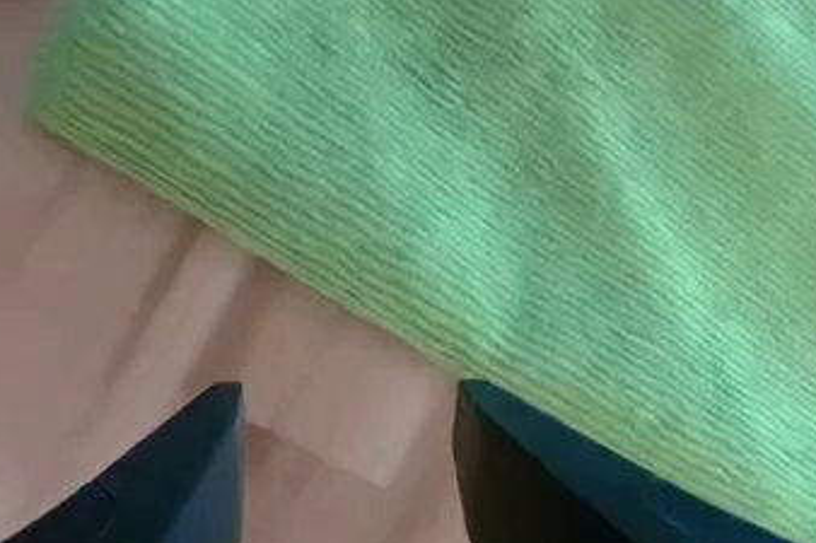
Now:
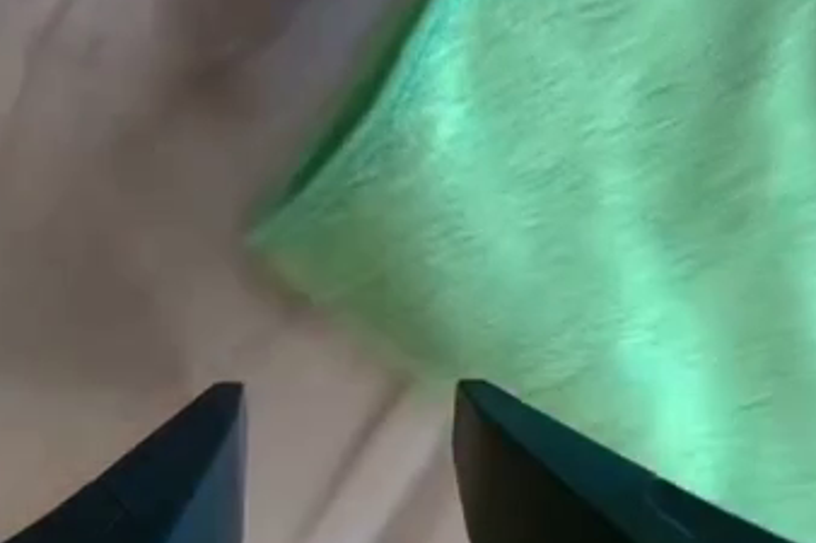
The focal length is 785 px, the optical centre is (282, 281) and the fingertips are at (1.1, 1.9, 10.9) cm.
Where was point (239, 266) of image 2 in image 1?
[20, 132]
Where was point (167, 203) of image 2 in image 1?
out of view
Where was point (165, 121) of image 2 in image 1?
out of view
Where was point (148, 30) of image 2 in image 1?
out of view
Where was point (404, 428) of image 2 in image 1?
[199, 268]
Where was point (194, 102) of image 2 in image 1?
out of view
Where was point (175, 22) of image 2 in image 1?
out of view
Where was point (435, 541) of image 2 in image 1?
[248, 374]
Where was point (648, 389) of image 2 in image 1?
[443, 226]
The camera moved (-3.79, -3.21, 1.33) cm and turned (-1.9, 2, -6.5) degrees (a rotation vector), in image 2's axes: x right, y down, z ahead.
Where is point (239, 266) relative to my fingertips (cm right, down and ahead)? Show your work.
Match in image 1: (20, 132)
Lens distortion: small
With the camera's turn undone = (20, 132) rotated by (1.9, -2, 6.5) degrees = (8, 72)
Parallax in x = 8 - 239 = -231 px
Pixels from centre = 8 - 282 = -274 px
Depth = (focal length · move right - pixels from centre · move ahead) / parallax = (785 · (-3.79) - (-274) · 1.33) / (-231) = (-2975.15 - (-364.42)) / (-231) = -2610.73 / (-231) = 11.3 cm
Right of the camera = (x - centre x) · depth / focal length = (239 - 282) · 11.3 / 785 = -0.6 cm
Down from the camera = (y - centre y) · depth / focal length = (266 - 281) · 11.3 / 785 = -0.2 cm
From the fingertips = (right, down, depth) - fingertips = (-0.6, -0.2, 11.3) - (1.1, 1.9, 10.9) = (-1.7, -2.1, 0.4) cm
Between the fingers? maybe
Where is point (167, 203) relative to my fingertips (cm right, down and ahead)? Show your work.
Match in image 1: out of view, so can't triangulate
Depth by eye ≈ 11.0 cm
Right of the camera = (x - centre x) · depth / focal length = (167 - 282) · 11.0 / 785 = -1.6 cm
Down from the camera = (y - centre y) · depth / focal length = (203 - 281) · 11.0 / 785 = -1.1 cm
From the fingertips = (right, down, depth) - fingertips = (-1.6, -1.1, 11.0) - (1.1, 1.9, 10.9) = (-2.7, -3.0, 0.1) cm
Between the fingers? no
